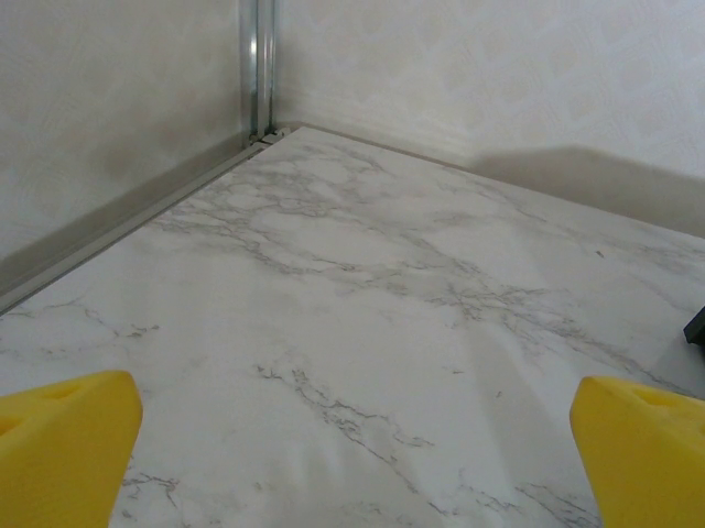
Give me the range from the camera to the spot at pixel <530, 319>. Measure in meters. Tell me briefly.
The spot at pixel <530, 319> is at a depth of 0.288 meters.
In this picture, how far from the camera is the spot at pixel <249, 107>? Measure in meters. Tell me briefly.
From the viewpoint of this photo, the spot at pixel <249, 107> is 0.513 meters away.
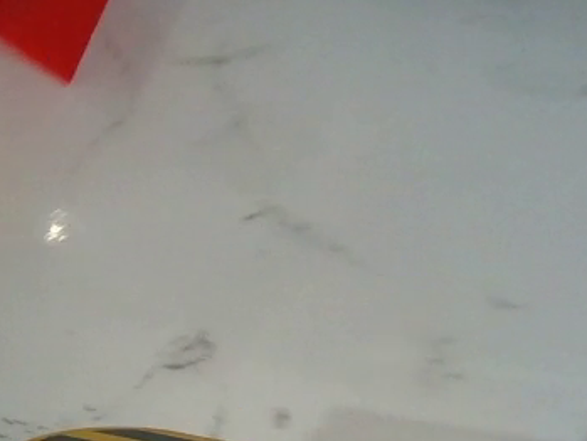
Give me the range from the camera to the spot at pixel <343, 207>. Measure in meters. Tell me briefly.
The spot at pixel <343, 207> is at a depth of 0.156 meters.
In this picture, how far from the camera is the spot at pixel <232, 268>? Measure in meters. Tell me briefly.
From the viewpoint of this photo, the spot at pixel <232, 268> is 0.157 meters away.
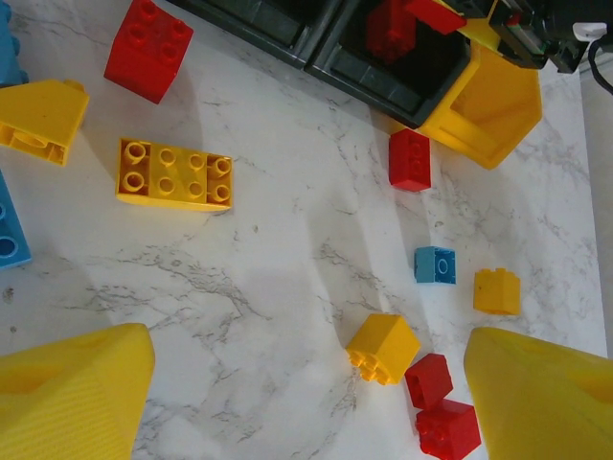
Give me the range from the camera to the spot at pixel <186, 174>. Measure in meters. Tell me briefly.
The spot at pixel <186, 174> is at a depth of 0.209 meters.
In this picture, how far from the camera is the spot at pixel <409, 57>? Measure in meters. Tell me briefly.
From the viewpoint of this photo, the spot at pixel <409, 57> is 0.343 meters away.
